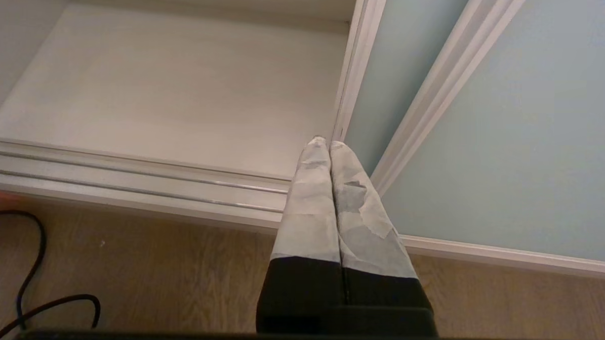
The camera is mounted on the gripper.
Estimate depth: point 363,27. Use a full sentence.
Point 363,27 is at a depth of 25.8 cm.
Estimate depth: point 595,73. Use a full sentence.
Point 595,73 is at a depth of 24.5 cm.
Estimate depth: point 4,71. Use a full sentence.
Point 4,71 is at a depth of 73.7 cm.
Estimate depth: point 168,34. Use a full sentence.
Point 168,34 is at a depth of 86.0 cm.
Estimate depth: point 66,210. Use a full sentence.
Point 66,210 is at a depth of 73.0 cm.
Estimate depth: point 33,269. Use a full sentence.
Point 33,269 is at a depth of 67.1 cm.
